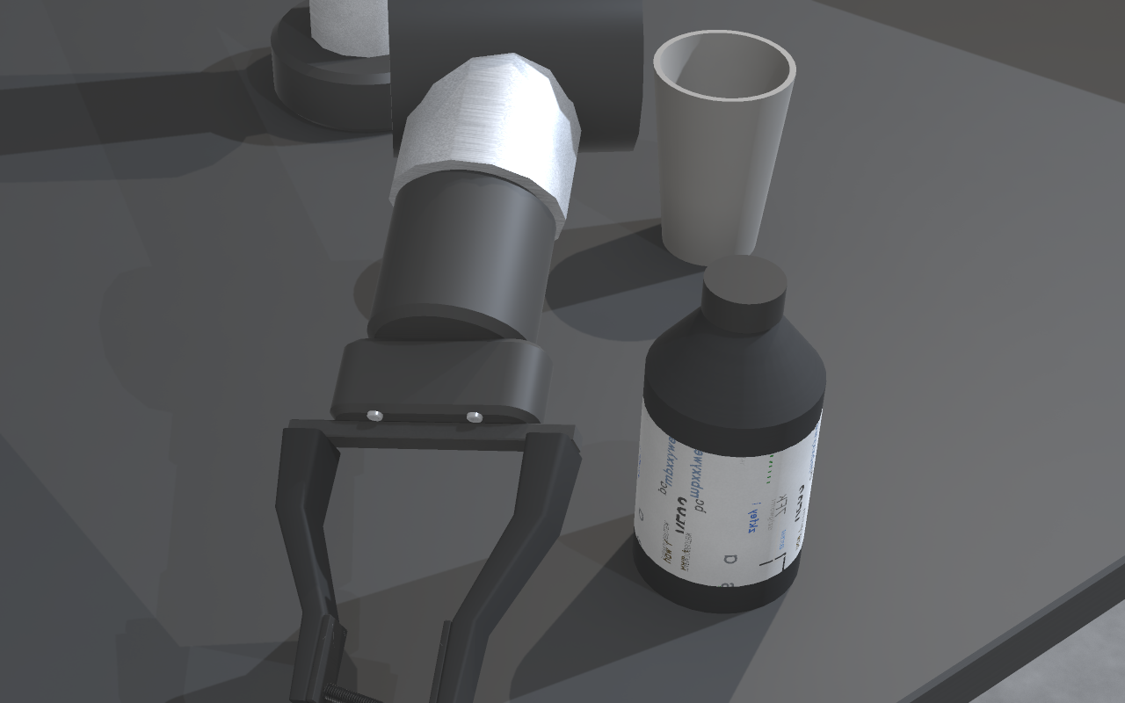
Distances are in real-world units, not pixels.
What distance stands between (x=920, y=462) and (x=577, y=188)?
0.252 meters

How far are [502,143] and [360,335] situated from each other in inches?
10.35

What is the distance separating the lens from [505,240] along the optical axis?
609 mm

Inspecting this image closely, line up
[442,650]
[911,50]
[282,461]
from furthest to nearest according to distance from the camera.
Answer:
[911,50] > [282,461] > [442,650]

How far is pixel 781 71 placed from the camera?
883mm

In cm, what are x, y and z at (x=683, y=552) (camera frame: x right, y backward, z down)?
(4.6, -71.8, 7.7)

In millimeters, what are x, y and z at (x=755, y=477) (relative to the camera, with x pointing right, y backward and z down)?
(71, -689, 46)

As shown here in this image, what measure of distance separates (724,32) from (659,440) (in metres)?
0.273

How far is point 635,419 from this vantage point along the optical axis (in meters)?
0.823

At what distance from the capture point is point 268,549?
2.475 feet

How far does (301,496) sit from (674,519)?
17.1cm

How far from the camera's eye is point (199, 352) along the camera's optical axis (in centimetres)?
85.1

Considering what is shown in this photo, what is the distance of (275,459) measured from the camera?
0.797m

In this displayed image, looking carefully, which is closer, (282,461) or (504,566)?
(504,566)

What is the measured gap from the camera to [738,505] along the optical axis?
0.697 meters

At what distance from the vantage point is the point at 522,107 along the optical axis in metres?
0.628

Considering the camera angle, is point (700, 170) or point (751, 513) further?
point (700, 170)

